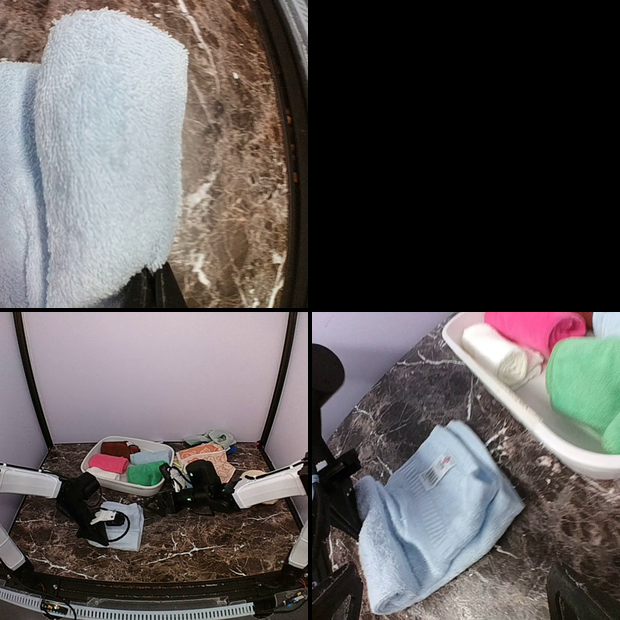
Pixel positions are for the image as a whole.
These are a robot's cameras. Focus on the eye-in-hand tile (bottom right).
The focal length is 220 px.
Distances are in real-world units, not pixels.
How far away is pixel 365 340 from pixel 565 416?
542mm

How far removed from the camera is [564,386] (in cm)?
18.9

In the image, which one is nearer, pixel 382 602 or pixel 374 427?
pixel 382 602

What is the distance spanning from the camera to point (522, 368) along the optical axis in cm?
24.4

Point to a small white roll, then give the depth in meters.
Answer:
(501, 353), 0.230 meters

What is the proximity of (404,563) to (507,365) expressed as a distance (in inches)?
9.62

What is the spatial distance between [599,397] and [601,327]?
0.13 metres

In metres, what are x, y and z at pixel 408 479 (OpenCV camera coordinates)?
(-0.072, 0.017, 0.270)

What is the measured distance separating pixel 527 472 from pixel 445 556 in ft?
0.38

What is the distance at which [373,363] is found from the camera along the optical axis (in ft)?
1.75

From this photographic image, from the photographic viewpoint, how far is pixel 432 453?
0.27 metres

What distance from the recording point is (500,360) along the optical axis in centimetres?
22.9

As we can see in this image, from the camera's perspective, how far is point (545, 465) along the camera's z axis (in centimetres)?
21.2

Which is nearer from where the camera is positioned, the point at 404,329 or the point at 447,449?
the point at 447,449

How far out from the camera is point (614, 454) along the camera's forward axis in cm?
12.9

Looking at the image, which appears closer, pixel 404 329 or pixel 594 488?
pixel 594 488

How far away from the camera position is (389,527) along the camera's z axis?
0.22 m

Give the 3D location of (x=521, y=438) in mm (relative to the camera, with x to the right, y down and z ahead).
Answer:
(62, -30, 239)
